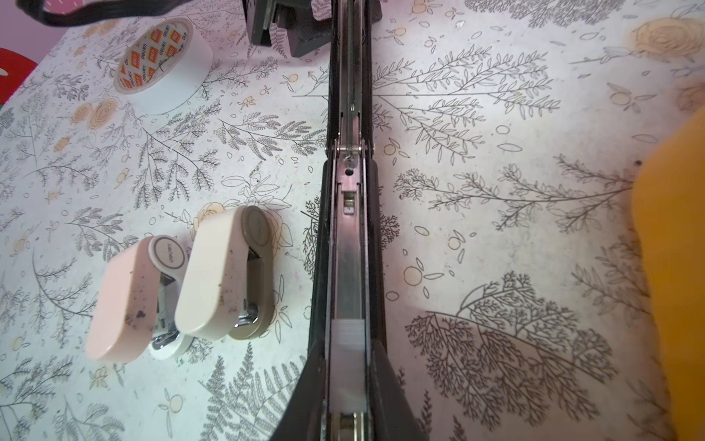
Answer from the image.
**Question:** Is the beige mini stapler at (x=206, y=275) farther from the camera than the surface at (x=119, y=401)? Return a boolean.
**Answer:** False

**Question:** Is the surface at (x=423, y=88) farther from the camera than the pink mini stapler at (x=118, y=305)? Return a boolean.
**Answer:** True

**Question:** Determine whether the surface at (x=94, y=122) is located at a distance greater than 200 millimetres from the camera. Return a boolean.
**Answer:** True

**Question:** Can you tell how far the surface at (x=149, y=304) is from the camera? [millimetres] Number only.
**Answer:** 130

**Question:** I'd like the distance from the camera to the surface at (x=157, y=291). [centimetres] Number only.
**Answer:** 13.8

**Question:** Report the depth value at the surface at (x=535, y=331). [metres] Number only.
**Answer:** 0.103

